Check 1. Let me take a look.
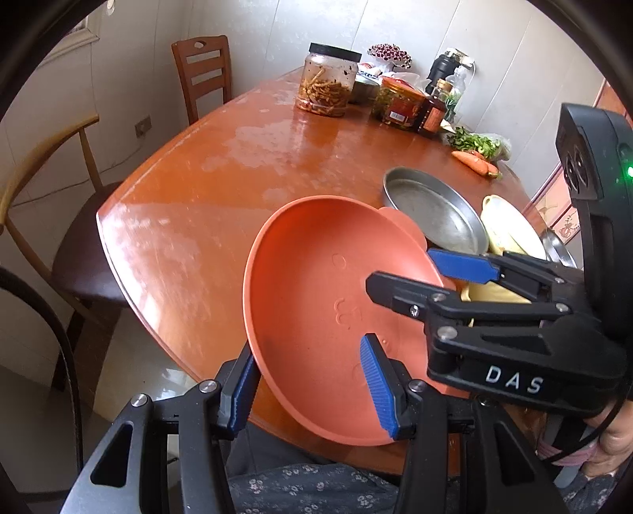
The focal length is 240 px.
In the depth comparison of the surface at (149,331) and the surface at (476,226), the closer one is the surface at (149,331).
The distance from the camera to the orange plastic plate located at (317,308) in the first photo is 14.4 centimeters.
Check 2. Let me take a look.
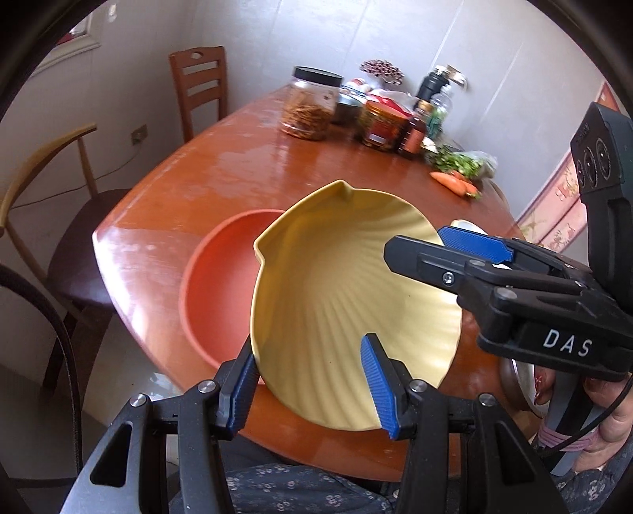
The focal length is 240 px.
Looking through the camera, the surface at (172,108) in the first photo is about 92.0 centimeters away.
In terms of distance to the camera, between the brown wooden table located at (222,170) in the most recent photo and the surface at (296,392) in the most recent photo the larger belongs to the brown wooden table located at (222,170) in the most recent photo.
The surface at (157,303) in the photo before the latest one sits 13.3 centimeters from the camera.
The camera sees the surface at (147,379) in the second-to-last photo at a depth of 67.2 centimeters.
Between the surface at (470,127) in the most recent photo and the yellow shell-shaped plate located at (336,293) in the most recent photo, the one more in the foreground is the yellow shell-shaped plate located at (336,293) in the most recent photo.
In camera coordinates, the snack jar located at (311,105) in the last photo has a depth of 35.3 centimeters.
